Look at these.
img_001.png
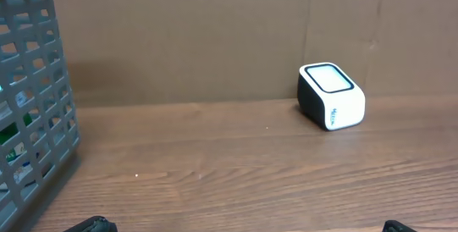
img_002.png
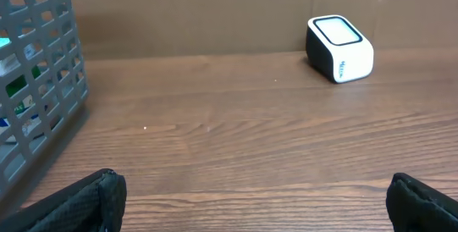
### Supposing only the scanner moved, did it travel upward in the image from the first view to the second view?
yes

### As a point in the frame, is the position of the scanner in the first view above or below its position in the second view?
below

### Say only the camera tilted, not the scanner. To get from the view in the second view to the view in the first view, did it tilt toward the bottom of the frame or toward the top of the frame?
toward the top of the frame

